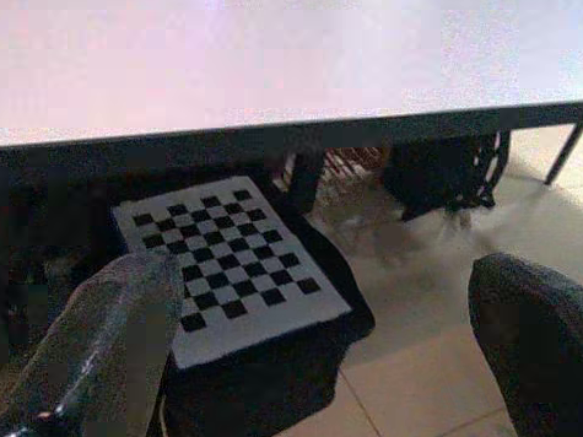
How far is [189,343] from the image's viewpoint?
2.131ft

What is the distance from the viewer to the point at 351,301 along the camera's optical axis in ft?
2.50

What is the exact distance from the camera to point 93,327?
0.222 ft

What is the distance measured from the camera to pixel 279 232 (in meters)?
0.86

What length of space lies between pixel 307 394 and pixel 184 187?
1.425ft

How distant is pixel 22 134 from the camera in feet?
0.67

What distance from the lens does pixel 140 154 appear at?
22.0cm

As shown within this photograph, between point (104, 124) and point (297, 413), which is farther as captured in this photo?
point (297, 413)

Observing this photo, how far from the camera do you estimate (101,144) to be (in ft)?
0.69

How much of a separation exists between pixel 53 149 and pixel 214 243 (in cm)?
61.6

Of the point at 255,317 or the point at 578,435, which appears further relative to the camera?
the point at 255,317

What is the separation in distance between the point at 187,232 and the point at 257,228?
119 millimetres

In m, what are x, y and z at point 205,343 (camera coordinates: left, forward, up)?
(0.114, 0.652, -0.166)

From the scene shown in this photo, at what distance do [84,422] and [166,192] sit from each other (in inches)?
34.78

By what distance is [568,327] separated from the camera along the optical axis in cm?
7.1

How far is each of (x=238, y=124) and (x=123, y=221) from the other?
656 millimetres

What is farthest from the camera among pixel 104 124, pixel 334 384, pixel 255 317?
pixel 334 384

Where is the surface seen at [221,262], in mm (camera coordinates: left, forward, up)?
(110, 783, -70)

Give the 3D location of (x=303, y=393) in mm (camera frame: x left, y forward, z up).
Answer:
(-20, 807, -289)

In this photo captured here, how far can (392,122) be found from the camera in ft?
0.87

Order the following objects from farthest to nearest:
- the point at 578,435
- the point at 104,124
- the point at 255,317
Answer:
the point at 255,317 > the point at 104,124 > the point at 578,435

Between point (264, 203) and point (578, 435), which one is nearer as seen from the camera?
point (578, 435)

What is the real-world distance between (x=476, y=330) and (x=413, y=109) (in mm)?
189
